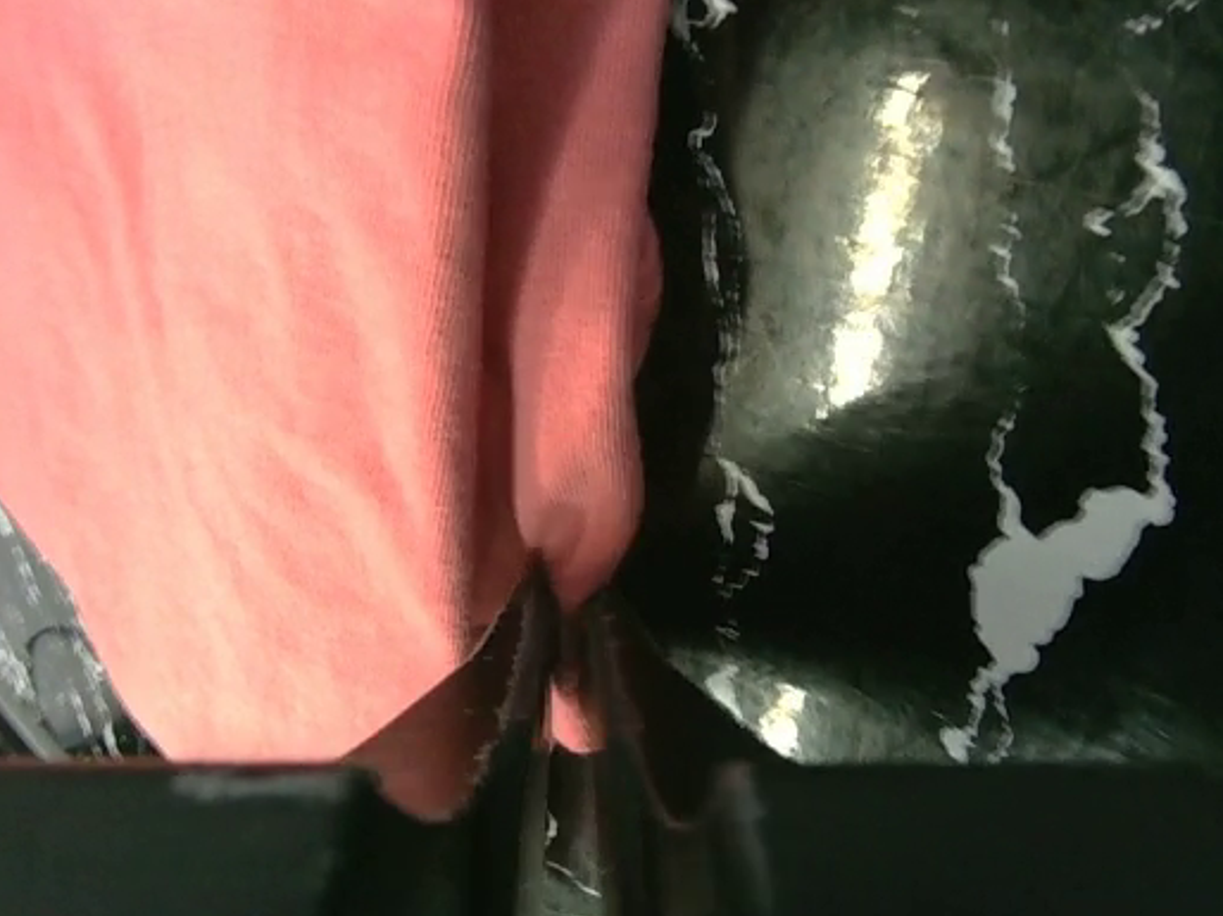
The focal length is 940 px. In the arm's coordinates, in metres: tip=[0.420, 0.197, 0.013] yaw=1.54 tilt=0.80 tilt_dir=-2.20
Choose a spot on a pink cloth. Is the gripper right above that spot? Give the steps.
Pink cloth: pixel (239, 210)
Spot straight below the gripper: (590, 587)
Offset right in the image ≈ -0.038 m
Offset up in the image ≈ 0.061 m
Image right, in the arm's axes = (cos(yaw), sin(yaw)) = (cos(1.54), sin(1.54)) = (0.031, 1.000)
Image up, in the arm's axes = (-sin(yaw), cos(yaw)) = (-1.000, 0.031)
Move = offset right * image right + offset up * image up = -0.038 * (0.031, 1.000) + 0.061 * (-1.000, 0.031) = (-0.062, -0.036) m
New position = tip + move = (0.420, 0.197) + (-0.062, -0.036) = (0.358, 0.161) m
Length of the move = sqrt((-0.062)^2 + (-0.036)^2) = 0.072 m
Lined up (within 0.02 m)? 0.072 >= 0.02, so no
